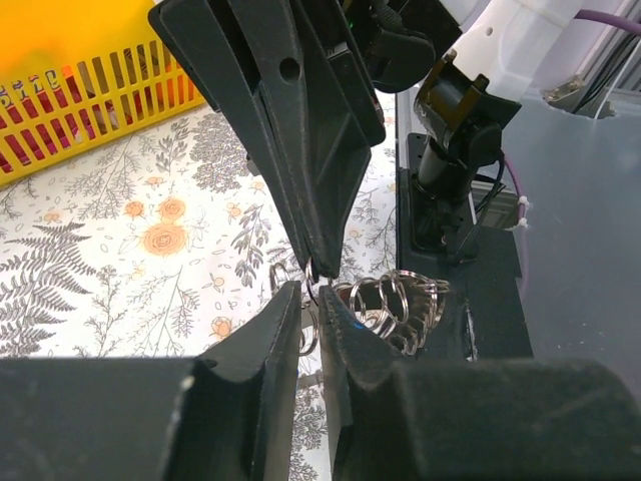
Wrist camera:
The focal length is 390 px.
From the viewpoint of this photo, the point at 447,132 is 36.4 cm away.
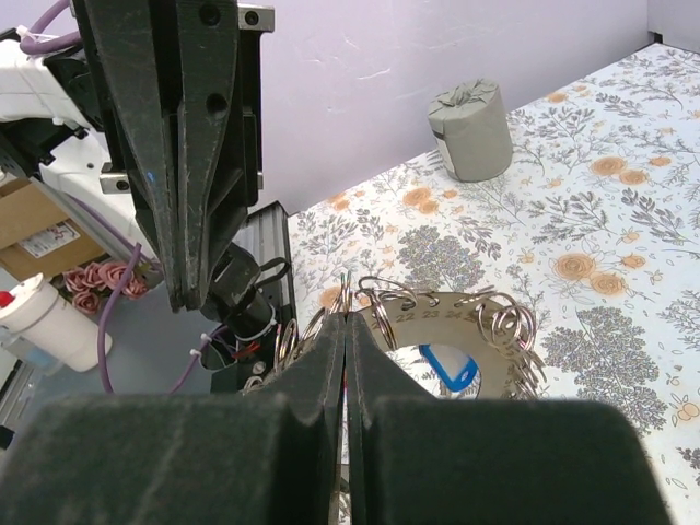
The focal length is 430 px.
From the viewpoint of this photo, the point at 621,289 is 42.7 cm away.
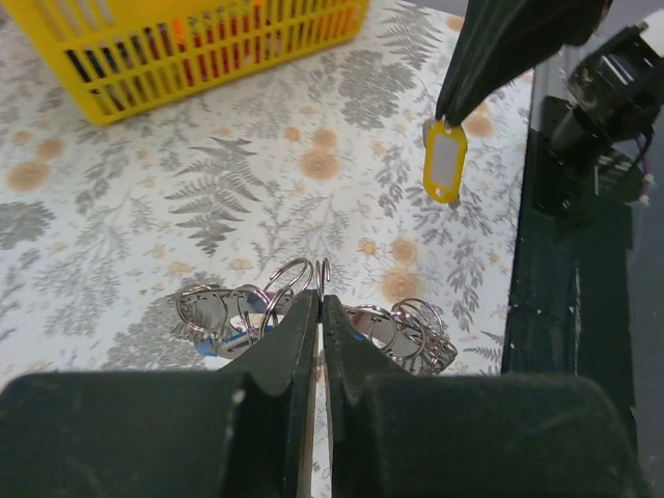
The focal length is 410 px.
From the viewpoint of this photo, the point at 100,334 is 35.9 cm away.
